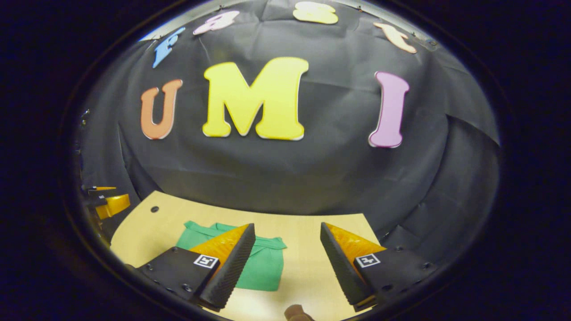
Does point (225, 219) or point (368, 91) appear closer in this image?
point (368, 91)

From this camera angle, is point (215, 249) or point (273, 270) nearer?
point (215, 249)

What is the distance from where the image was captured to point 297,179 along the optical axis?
1.627ft

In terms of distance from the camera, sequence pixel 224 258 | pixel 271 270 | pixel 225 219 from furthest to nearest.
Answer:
1. pixel 225 219
2. pixel 271 270
3. pixel 224 258

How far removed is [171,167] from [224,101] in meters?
0.41

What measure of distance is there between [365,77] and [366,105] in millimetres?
124

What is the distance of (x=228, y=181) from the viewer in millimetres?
510

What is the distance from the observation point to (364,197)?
0.53m

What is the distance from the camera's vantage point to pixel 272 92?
15.32 inches

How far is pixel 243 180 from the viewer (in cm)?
50.6

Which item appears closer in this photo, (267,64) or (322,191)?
(267,64)

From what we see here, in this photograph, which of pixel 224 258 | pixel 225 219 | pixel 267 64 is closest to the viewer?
pixel 224 258

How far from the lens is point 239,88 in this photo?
1.264 ft

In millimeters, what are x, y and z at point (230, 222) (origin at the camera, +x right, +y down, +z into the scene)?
(-221, 257, 497)

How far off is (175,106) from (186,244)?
0.59 meters

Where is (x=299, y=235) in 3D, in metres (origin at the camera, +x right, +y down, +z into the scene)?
(0.047, 0.293, 0.469)

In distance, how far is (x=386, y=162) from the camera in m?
0.45

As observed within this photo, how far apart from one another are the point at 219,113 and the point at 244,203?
40.3 centimetres

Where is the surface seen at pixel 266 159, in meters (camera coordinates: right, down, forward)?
(-0.066, -0.020, 0.469)

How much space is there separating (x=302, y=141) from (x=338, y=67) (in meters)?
0.32

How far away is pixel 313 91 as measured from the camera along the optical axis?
1.255 feet

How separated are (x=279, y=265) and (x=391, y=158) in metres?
0.58

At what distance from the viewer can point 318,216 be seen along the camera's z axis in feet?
1.86
